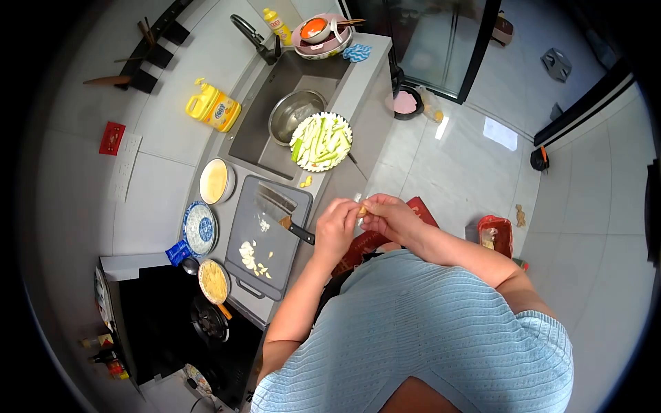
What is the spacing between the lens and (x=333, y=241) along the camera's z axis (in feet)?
1.152

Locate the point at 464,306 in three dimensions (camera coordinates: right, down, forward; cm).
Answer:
(15.2, 11.3, 20.8)

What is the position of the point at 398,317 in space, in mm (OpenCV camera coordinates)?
(74, 133, 240)

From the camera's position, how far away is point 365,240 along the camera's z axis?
54.59 inches

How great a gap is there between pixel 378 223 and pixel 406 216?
3.00 inches

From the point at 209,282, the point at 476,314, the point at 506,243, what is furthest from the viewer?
the point at 506,243

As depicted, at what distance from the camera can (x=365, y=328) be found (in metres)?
0.241

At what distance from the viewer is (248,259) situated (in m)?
0.687

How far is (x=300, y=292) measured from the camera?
0.354 metres

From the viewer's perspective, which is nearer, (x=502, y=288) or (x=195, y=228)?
(x=502, y=288)

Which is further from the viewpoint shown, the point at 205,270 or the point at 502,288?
the point at 205,270

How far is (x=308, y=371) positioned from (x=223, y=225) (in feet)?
2.292

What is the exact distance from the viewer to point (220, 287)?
26.88 inches

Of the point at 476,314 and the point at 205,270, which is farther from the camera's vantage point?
the point at 205,270

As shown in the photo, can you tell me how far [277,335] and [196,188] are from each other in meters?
0.802

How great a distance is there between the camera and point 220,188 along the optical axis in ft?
2.326

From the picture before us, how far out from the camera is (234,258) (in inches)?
27.99

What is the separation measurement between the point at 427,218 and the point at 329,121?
3.162 feet

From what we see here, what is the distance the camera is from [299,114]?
86.7 centimetres

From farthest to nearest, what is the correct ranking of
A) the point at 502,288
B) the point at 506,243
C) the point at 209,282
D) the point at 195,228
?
the point at 506,243, the point at 195,228, the point at 209,282, the point at 502,288

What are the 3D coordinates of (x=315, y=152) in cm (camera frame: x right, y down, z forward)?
(-7.2, -18.0, 59.9)

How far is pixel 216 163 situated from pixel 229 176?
4.15 inches

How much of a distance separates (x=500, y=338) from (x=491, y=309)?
5.1 cm
